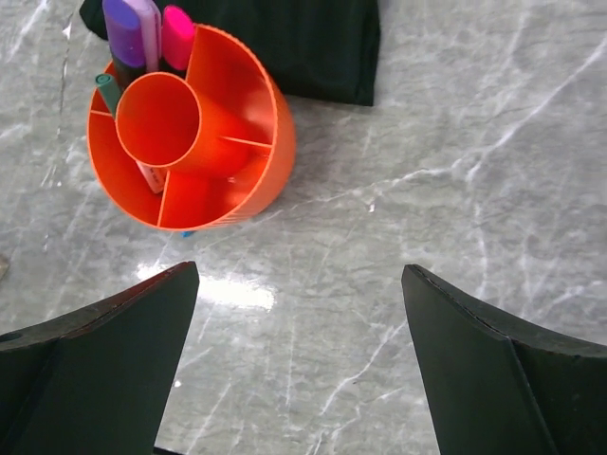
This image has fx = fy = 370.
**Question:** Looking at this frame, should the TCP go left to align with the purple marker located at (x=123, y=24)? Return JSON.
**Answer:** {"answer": true}

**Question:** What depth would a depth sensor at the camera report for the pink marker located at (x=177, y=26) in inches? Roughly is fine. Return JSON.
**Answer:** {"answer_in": 10}

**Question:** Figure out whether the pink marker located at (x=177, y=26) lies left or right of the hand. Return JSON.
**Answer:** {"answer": "left"}

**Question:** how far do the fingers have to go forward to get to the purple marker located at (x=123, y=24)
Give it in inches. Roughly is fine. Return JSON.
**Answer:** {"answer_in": 6}

